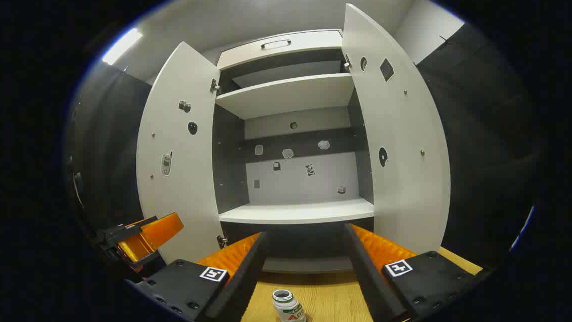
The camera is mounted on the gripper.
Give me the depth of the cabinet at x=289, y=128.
About 0.727 m

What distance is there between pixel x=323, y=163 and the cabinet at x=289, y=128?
About 0.238 m

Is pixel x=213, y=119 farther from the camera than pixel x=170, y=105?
Yes

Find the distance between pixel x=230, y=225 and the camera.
About 0.522 m

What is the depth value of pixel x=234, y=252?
About 0.103 m

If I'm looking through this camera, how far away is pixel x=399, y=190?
About 0.231 m

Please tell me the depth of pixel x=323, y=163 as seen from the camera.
About 0.697 m

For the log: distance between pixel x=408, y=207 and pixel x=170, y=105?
About 0.561 m

